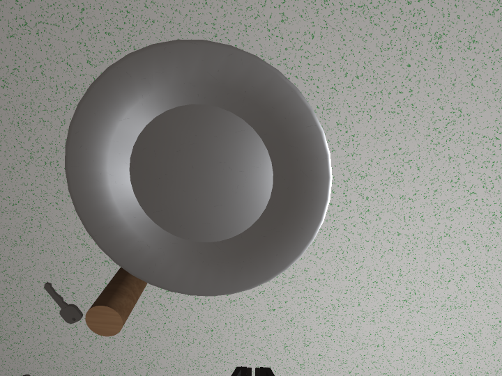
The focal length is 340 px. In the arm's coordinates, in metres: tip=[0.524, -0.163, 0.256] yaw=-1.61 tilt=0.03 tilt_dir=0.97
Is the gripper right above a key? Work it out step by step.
Key: pixel (66, 309)
Spot straight below the gripper: (262, 179)
Offset right in the picture ≈ -0.199 m
Offset up in the picture ≈ -0.149 m
Picture right, in the arm's axes = (cos(yaw), sin(yaw)) = (cos(-1.61), sin(-1.61)) = (-0.039, -0.999)
Picture up, in the arm's axes = (-sin(yaw), cos(yaw)) = (0.999, -0.039)
Move = offset right · picture right + offset up · picture up = -0.199 · (-0.039, -0.999) + (-0.149) · (0.999, -0.039) = (-0.141, 0.205) m
Goal = tip + move = (0.524, -0.163) + (-0.141, 0.205) = (0.383, 0.042) m
Distance to move = √((-0.141)² + 0.205²) = 0.249 m
Lined up (within 0.02 m)? 0.249 ≥ 0.02, so no
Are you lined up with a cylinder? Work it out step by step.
Cylinder: pixel (114, 303)
Spot straight below the gripper: (262, 179)
Offset right in the picture ≈ -0.119 m
Offset up in the picture ≈ -0.096 m
Picture right, in the arm's axes = (cos(yaw), sin(yaw)) = (cos(-1.61), sin(-1.61)) = (-0.039, -0.999)
Picture up, in the arm's axes = (-sin(yaw), cos(yaw)) = (0.999, -0.039)
Move = offset right · picture right + offset up · picture up = -0.119 · (-0.039, -0.999) + (-0.096) · (0.999, -0.039) = (-0.091, 0.123) m
Goal = tip + move = (0.524, -0.163) + (-0.091, 0.123) = (0.433, -0.040) m
Distance to move = √((-0.091)² + 0.123²) = 0.153 m
Lined up (within 0.02 m)? 0.153 ≥ 0.02, so no
